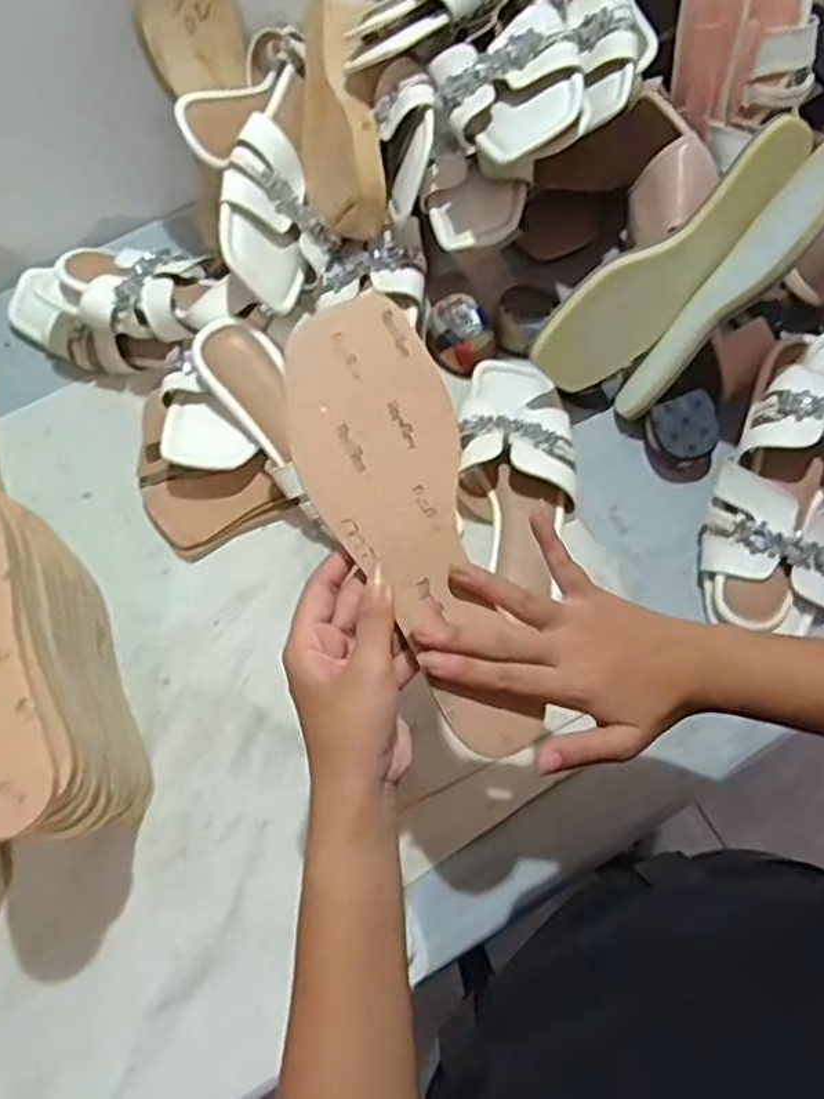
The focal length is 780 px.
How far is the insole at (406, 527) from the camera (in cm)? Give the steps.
Opposite edges: (341, 302), (495, 760)
Real size ≈ 24.6 cm
Apparent size = √((495 − 341)² + (760 − 302)²) = 483 px
Depth = focal length × real size ÷ apparent size = 780 × 24.6 ÷ 483 = 39.7 cm
